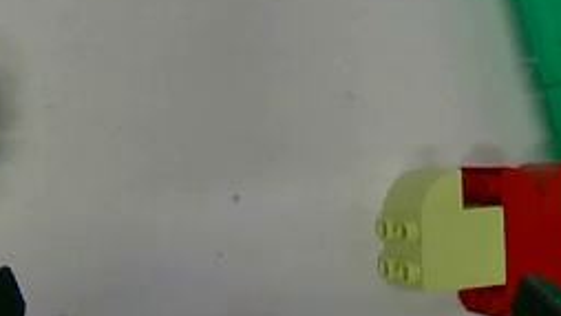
Prompt: quick one: does the pale yellow-green lego at pixel (442, 246) move right or left to get to the red lego at pixel (535, 195)?
Response: Right.

Prompt: To get the pale yellow-green lego at pixel (442, 246) to the red lego at pixel (535, 195), which way does it have to go in the frame: down or up?
Response: Up.

Prompt: Hey, quick question: would the pale yellow-green lego at pixel (442, 246) be too wide for the gripper if the fingers open to 3.2cm? Yes or no?
Response: Yes.

